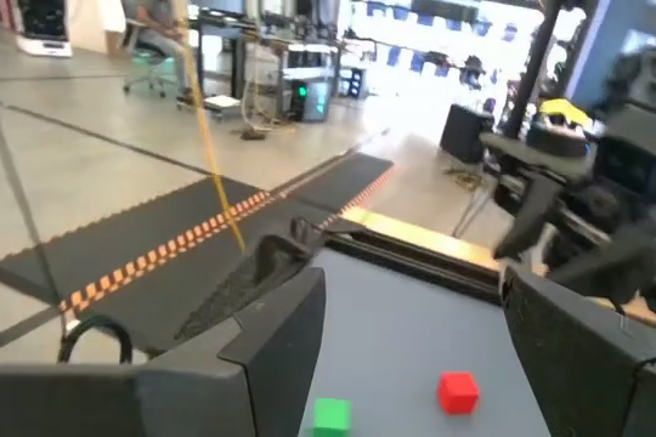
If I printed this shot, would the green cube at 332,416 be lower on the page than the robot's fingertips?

Yes.

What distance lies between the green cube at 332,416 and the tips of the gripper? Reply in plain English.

Distance from the fingertips to the green cube at 332,416: 27.5 cm.

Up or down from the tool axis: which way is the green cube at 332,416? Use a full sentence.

In the gripper's frame, pointing straight at the green cube at 332,416 requires the gripper to move down.

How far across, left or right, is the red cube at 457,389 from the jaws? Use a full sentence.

Relative to the jaws, the side-to-side position of the red cube at 457,389 is 7.2 cm to the right.

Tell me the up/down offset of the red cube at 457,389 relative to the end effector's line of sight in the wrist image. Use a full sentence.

In the tool frame, the up-or-down offset from the tool line to the red cube at 457,389 is 23.6 cm down.

